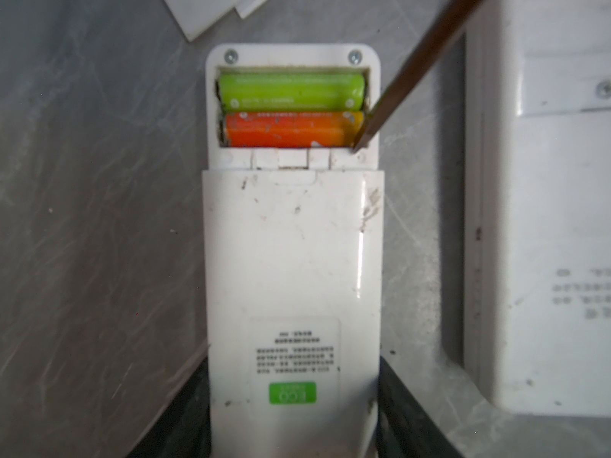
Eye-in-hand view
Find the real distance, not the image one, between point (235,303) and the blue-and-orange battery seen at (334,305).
I can't answer that: there isn't a blue-and-orange battery in the photo.
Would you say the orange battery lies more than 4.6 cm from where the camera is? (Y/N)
Y.
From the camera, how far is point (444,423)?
Approximately 10.0 cm.
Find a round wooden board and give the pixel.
I can't see the round wooden board here.
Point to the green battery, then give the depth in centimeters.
(291,92), 7.5 cm
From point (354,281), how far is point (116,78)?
Approximately 11.0 cm.
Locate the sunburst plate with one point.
I don't see any sunburst plate in this image.
